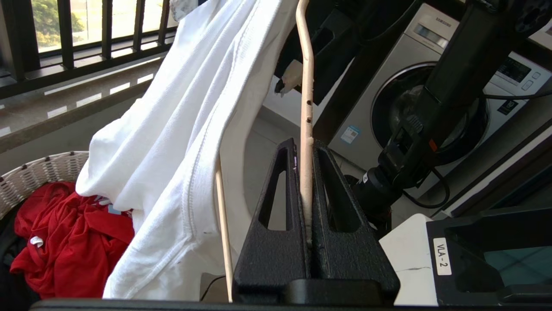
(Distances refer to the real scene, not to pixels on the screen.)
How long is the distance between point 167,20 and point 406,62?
1004 millimetres

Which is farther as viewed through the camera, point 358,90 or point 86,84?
point 358,90

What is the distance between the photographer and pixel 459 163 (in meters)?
1.446

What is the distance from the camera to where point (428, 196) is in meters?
1.594

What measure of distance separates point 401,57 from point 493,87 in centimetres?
40.3

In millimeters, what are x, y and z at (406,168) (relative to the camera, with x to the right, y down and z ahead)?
(241, 16, 512)

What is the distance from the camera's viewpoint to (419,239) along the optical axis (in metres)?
0.268

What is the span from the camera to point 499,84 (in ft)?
3.841

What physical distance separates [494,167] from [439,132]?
3.727 feet

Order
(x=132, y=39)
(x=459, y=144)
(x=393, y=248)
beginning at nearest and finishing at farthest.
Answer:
(x=393, y=248), (x=132, y=39), (x=459, y=144)

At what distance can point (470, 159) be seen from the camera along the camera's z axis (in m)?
1.395

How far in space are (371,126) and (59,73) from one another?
1.239 metres

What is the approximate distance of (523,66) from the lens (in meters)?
1.114

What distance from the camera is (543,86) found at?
1121 millimetres

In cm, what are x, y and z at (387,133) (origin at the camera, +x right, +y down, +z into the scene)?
(56.0, -13.2, 140.2)

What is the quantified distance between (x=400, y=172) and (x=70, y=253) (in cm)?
59.0

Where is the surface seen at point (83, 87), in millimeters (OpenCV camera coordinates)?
(-574, -214, 828)

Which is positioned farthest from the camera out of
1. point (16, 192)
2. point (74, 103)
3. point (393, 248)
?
point (74, 103)

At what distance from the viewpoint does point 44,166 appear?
0.559 m

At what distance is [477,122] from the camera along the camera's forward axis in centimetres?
119.6

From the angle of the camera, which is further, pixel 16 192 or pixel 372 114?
pixel 372 114

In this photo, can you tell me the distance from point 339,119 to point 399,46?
0.449 meters

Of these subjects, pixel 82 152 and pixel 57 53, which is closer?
pixel 82 152
